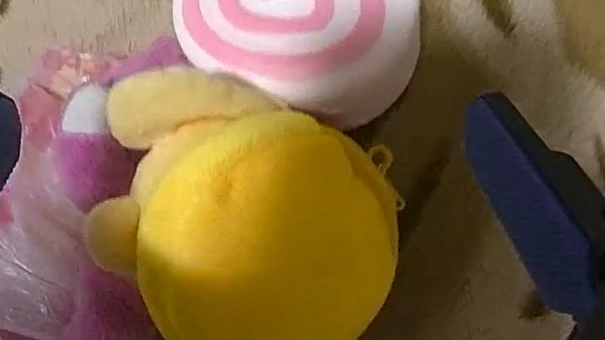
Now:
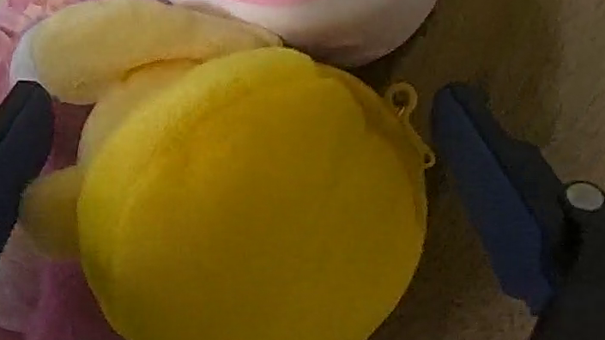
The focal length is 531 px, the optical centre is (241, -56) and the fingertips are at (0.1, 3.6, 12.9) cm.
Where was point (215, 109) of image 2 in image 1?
[249, 155]
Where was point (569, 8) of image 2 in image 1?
[517, 88]
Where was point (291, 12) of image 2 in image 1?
[297, 86]
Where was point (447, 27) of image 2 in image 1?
[417, 102]
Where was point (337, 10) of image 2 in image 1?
[333, 87]
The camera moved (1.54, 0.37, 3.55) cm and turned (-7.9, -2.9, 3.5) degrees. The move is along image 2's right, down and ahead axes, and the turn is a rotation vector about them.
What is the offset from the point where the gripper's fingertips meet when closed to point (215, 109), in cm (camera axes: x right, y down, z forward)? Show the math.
Same point in image 1: (249, 155)
Lens distortion: small
Corrected for the turn = (249, 155) rotated by (7.9, 2.9, -3.5) degrees = (285, 73)
Disparity in x = 285 - 215 = 70 px
Pixels from centre = 285 - 241 = 44 px
Depth = (focal length * move right - pixels from centre * move ahead) / disparity = (531 * 1.54 - 44 * 3.55) / 70 = (817.74 - 156.2) / 70 = 661.54 / 70 = 9.5 cm
Right of the camera: about -0.5 cm
Down from the camera: about 3.1 cm
Offset = (right, down, depth) - fingertips = (-0.5, 3.1, 9.5) - (0.1, 3.6, 12.9) = (-0.6, -0.5, -3.4) cm
Between the fingers? maybe
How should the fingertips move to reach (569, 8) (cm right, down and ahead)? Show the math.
Same point in image 1: (517, 88)
Lens distortion: too large to triangulate
Depth by eye: about 13.1 cm
Right of the camera: about 9.4 cm
Down from the camera: about 1.8 cm
Offset = (right, down, depth) - fingertips = (9.4, 1.8, 13.1) - (0.1, 3.6, 12.9) = (9.3, -1.8, 0.2) cm
Between the fingers? no
